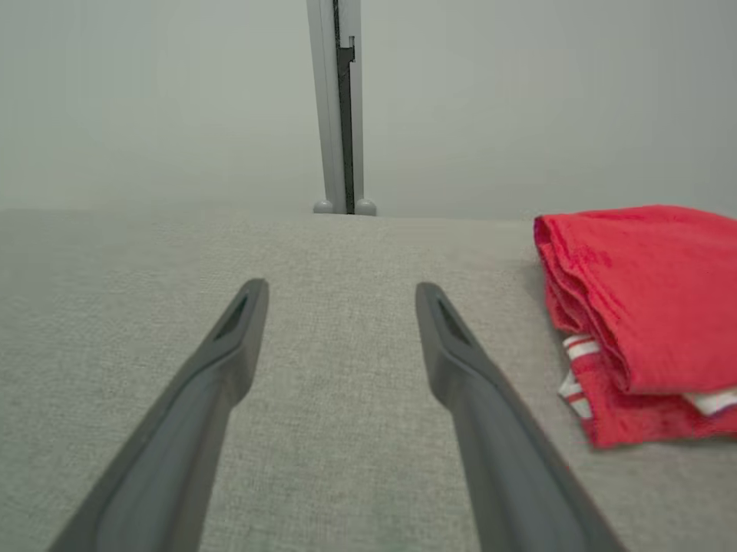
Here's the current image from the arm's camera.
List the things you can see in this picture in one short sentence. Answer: I can see two grey gripper fingers, a folded red cloth with white stripes, a grey fabric-like surface, and a metal post in front of a pale wall.
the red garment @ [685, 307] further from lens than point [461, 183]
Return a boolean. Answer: false
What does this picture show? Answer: It shows a gripper's two grey fingers open over a light grey surface, with a folded red and white cloth lying to the right.
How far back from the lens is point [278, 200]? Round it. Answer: 71 centimeters
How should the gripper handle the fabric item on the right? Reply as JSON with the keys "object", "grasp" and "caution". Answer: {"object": "folded red cloth", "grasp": "pinch the folded layers together at the edge nearest the gripper", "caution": "lift slowly so the folds do not come apart"}
